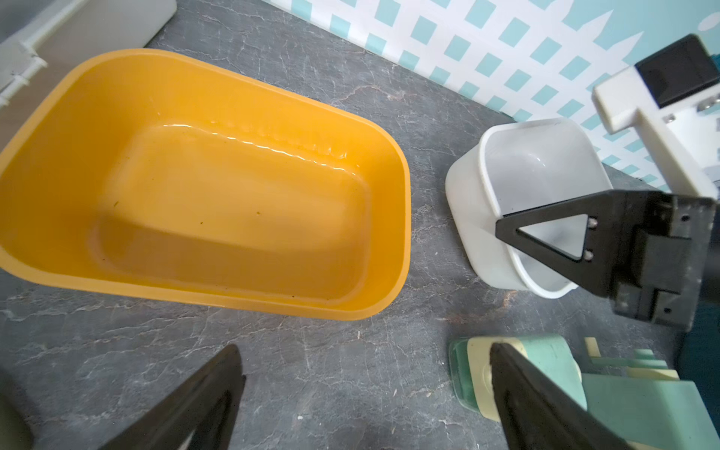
Operator: What's the left-right separation from the fingertips to the yellow tub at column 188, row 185, in centimetres?
Robot: left by 15.2 centimetres
Operator: find the forward offset of the yellow tub from the fingertips along the gripper's pointing direction
(in centimetres)
Robot: 14.5 centimetres
Operator: vertical distance from gripper axis to the yellow tub (end-effector frame), in centimetres?
Robot: up by 1.4 centimetres
